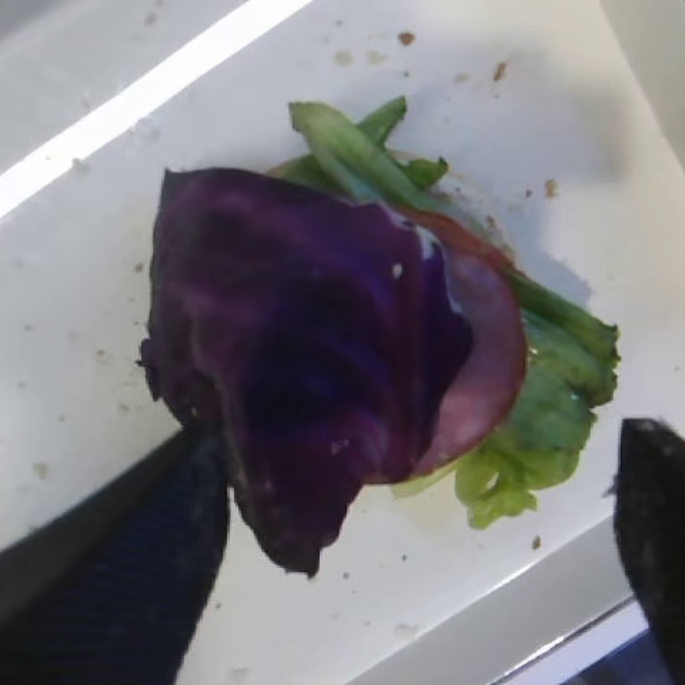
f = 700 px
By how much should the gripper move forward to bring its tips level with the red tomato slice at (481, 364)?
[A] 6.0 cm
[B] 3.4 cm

[B]

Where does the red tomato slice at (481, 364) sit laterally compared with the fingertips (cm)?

1.3 cm to the right

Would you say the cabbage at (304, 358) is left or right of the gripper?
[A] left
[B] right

[A]

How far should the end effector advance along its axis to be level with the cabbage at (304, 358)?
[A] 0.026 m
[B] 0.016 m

[A]

